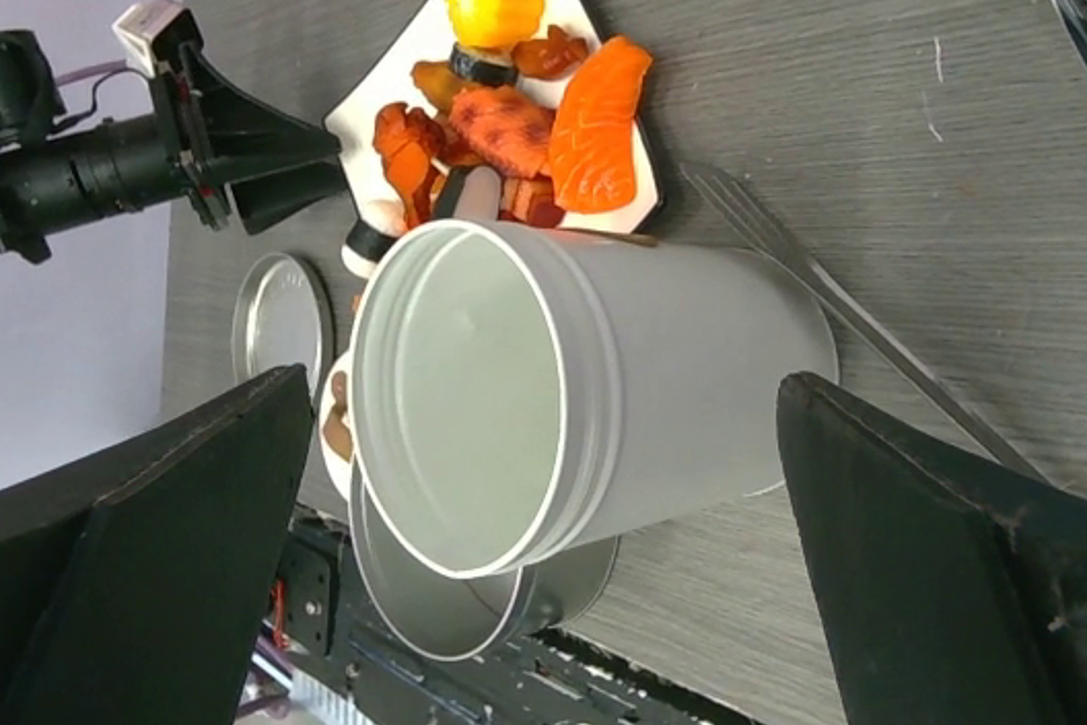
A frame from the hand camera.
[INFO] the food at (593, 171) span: 77 mm
